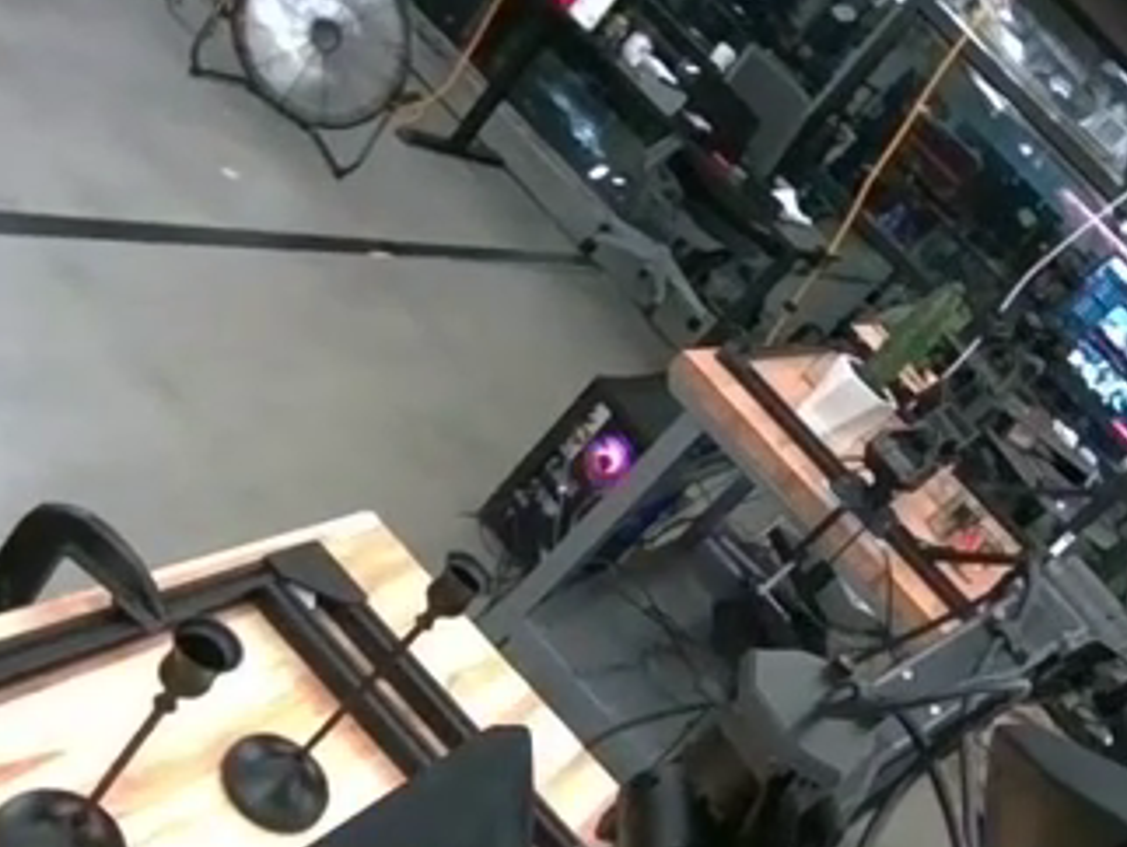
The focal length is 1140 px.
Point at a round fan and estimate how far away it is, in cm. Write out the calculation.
Pixel: (320, 22)
Edges: (236, 38), (407, 38)
Apparent size = 407 − 236 = 171 px
Actual size ≈ 54.8 cm
Depth = focal length × actual size / apparent size = 1140 × 54.8 / 171 = 365.3 cm
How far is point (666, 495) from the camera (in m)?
2.470
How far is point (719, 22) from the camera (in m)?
4.558
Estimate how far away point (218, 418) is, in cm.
247.5
